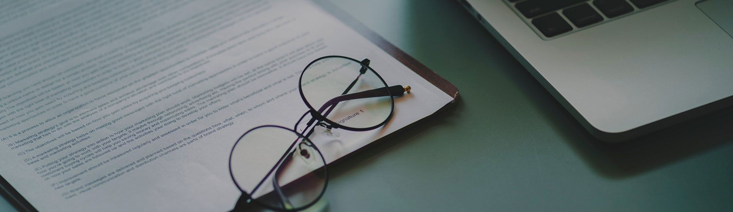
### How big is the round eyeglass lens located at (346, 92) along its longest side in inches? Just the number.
1.9

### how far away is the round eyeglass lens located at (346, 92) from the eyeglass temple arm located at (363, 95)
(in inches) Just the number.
0.3

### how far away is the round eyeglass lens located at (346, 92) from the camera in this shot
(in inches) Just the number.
10.6

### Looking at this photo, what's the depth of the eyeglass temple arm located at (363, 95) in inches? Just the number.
10.6

